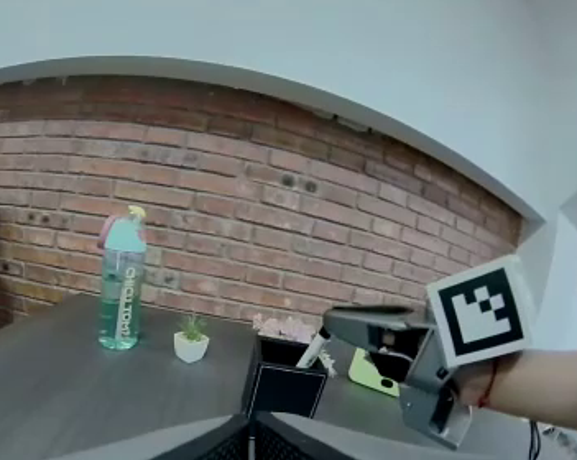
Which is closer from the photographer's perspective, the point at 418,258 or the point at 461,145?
the point at 461,145

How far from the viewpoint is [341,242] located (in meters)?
0.81

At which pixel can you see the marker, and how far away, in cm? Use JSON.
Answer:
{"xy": [313, 354], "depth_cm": 28.1}

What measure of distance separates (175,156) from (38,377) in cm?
65.3

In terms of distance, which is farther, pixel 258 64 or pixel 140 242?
pixel 258 64

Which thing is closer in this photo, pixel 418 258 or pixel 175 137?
pixel 175 137

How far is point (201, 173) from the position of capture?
28.48 inches

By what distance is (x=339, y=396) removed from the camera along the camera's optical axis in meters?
0.41

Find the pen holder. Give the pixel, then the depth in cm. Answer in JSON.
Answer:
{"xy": [283, 390], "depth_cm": 25.9}

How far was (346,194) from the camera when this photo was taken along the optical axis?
82.0 cm

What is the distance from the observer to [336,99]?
68.7 centimetres

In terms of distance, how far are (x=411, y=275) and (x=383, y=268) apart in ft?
0.42

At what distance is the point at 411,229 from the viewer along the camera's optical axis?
87.4cm

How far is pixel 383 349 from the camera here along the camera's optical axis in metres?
0.21

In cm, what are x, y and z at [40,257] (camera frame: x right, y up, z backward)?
(-81.1, -3.9, -59.1)

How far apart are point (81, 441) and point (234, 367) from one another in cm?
31.3

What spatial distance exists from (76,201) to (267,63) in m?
0.68

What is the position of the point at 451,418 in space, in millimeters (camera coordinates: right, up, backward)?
(162, -165, -171)

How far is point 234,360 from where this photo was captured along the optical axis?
46.1 centimetres
